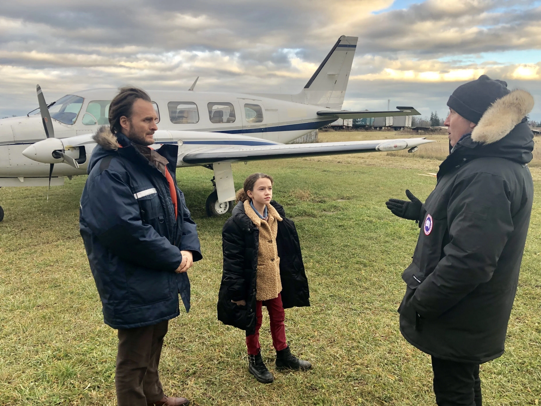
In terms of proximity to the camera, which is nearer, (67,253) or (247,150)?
(67,253)

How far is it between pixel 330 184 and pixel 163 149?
9731 mm

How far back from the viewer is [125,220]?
168 centimetres

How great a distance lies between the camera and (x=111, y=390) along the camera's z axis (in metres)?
2.54

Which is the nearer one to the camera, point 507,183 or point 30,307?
point 507,183

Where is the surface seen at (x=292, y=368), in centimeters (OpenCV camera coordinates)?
(17, 132, 278)

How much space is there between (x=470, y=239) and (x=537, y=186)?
1256 centimetres

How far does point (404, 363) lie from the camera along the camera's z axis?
9.37 feet

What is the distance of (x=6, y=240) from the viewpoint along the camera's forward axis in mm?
5803

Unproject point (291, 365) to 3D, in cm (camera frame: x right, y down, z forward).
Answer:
(17, 130, 278)

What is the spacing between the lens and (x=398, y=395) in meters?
2.53

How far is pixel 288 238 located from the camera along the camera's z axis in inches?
107

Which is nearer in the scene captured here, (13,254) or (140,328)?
(140,328)

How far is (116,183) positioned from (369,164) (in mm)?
17065

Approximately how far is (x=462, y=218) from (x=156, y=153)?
166cm

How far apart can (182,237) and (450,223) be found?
1488 millimetres

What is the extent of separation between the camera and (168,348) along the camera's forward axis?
3050 mm

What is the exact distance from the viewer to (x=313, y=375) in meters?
2.73

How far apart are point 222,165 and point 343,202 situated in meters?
3.28

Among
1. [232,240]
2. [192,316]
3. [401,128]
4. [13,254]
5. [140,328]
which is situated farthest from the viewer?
[401,128]

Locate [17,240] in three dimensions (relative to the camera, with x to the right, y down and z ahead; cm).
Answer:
(-427, 64, 583)

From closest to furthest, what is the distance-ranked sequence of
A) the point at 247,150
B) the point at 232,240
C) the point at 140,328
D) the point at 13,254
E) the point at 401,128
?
the point at 140,328, the point at 232,240, the point at 13,254, the point at 247,150, the point at 401,128

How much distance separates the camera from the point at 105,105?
7.36 m
